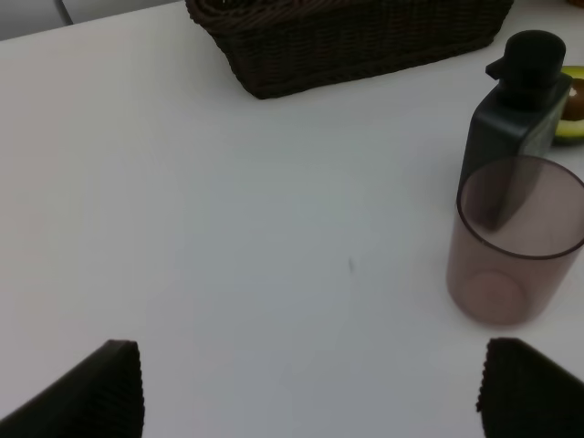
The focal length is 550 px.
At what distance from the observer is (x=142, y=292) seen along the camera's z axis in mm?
396

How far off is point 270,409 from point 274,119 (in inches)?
9.88

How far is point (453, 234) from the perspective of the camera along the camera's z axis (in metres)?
0.33

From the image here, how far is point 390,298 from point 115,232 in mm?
213

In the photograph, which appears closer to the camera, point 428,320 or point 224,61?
point 428,320

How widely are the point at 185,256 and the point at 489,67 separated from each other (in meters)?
0.24

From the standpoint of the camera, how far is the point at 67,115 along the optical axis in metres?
0.51

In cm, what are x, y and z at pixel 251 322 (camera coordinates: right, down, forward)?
(-2.7, 7.2, 37.7)

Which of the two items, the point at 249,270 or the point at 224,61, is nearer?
the point at 249,270

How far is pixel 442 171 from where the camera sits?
44.2 centimetres

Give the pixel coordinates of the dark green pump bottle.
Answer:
(516, 110)

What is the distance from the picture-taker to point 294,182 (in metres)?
0.45

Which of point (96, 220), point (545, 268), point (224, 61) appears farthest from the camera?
point (224, 61)

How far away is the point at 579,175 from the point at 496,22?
0.16 meters

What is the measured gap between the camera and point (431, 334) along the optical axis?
363 millimetres

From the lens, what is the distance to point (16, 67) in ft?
1.82

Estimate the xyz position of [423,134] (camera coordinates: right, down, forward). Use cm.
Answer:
(11.1, -6.8, 46.6)

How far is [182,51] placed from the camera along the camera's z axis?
0.55 m

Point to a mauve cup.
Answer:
(516, 247)
